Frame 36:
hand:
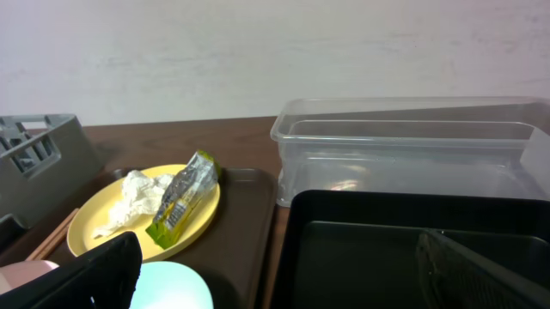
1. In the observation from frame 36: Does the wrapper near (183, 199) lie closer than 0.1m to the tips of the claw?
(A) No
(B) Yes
A
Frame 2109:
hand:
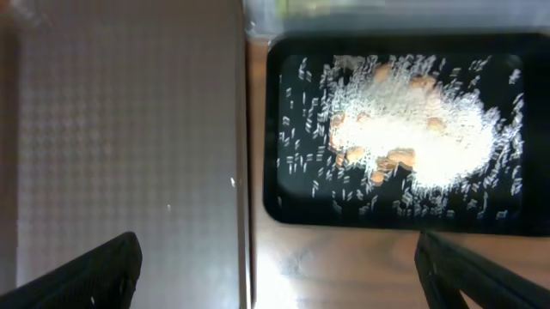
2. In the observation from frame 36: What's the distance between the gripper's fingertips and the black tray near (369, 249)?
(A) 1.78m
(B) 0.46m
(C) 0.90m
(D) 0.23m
D
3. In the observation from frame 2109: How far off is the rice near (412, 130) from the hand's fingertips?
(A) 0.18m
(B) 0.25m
B
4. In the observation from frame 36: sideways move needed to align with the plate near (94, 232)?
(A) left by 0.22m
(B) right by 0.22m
A
